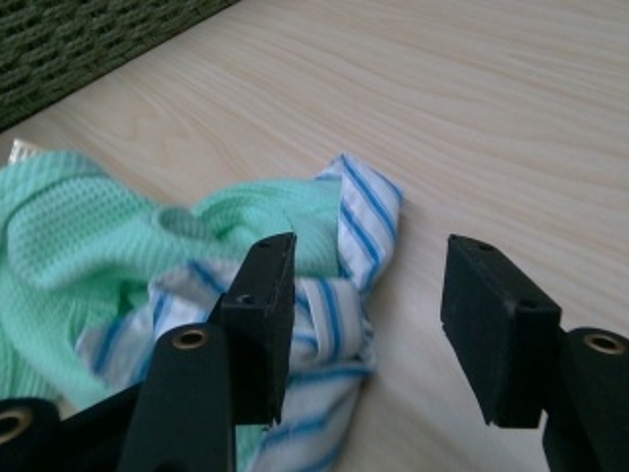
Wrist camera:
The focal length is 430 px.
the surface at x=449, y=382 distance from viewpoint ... 5.7 inches
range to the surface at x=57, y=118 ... 11.9 inches
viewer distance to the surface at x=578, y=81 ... 8.8 inches
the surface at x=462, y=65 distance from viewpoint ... 9.9 inches
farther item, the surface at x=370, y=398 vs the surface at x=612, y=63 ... the surface at x=612, y=63
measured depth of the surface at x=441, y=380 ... 5.7 inches
